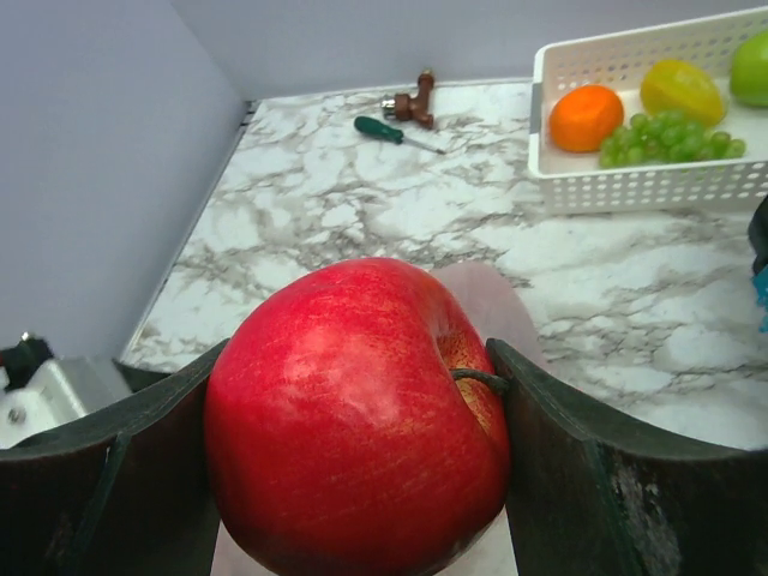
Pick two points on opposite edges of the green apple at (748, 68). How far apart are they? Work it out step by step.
True size ≈ 6.8 cm
Endpoints: (748, 39), (748, 105)
Apparent size = 105 - 39 = 66 px
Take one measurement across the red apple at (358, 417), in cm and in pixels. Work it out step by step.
True size ≈ 7.0 cm
Endpoints: (205, 417), (503, 417)
Apparent size = 503 - 205 = 298 px
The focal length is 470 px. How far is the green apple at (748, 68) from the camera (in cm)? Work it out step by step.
Distance from the camera = focal length × true size / apparent size = 470 × 6.8 / 66 = 48.4 cm
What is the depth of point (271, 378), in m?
0.092
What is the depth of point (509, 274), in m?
0.549
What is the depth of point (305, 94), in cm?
84.5
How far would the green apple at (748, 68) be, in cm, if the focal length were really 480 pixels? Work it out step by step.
Distance from the camera = focal length × true size / apparent size = 480 × 6.8 / 66 = 49.5 cm
